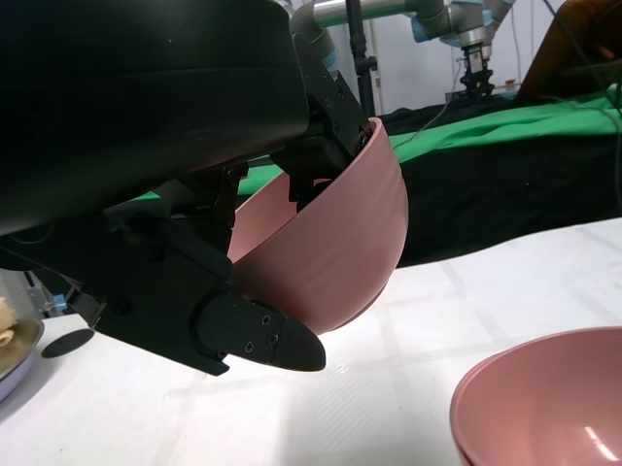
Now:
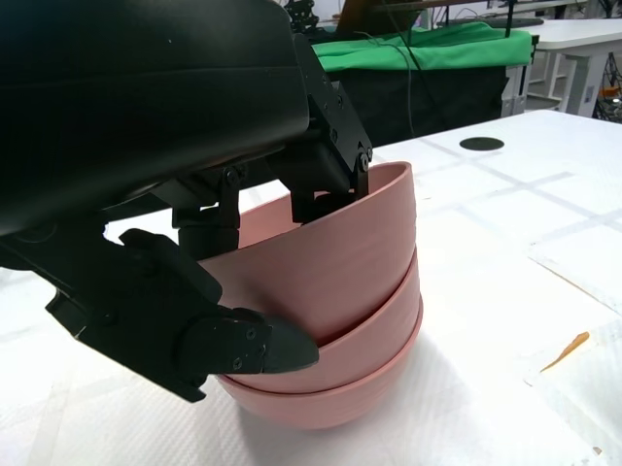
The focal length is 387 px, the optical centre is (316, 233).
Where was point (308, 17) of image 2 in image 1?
[484, 86]
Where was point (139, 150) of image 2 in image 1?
on the gripper
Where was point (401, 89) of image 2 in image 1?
[605, 155]
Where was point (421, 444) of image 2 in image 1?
out of view
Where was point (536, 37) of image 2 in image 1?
out of view
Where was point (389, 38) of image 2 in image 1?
[587, 100]
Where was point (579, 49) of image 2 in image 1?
out of view
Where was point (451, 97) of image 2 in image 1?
out of view
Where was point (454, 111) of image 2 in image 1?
out of view
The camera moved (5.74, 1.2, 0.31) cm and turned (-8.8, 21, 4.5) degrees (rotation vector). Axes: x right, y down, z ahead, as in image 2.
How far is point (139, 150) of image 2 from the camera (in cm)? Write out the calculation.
Match in image 1: it moves with the camera, so can't triangulate
Estimated depth ≈ 6.3 cm
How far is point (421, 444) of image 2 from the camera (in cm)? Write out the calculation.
Match in image 1: out of view, so can't triangulate
Estimated depth ≈ 18.8 cm
